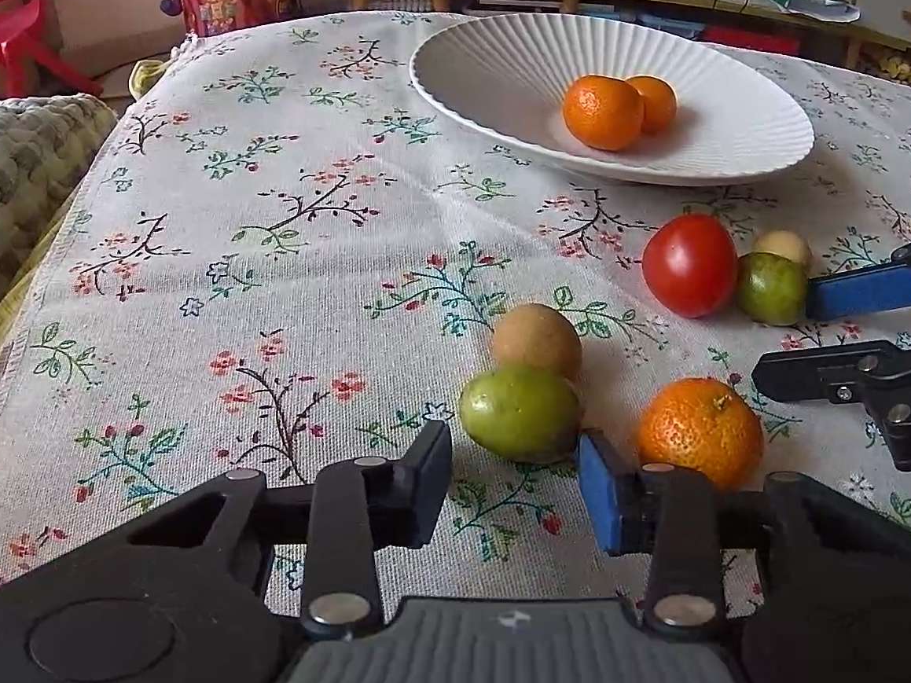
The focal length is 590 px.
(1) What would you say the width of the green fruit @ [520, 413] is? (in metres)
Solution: 0.033 m
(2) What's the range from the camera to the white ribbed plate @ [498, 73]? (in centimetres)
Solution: 30.7 cm
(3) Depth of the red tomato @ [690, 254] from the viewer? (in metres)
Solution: 0.200 m
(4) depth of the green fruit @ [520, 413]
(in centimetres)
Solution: 15.0 cm
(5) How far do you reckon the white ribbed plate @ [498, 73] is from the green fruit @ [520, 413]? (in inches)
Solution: 8.7 in
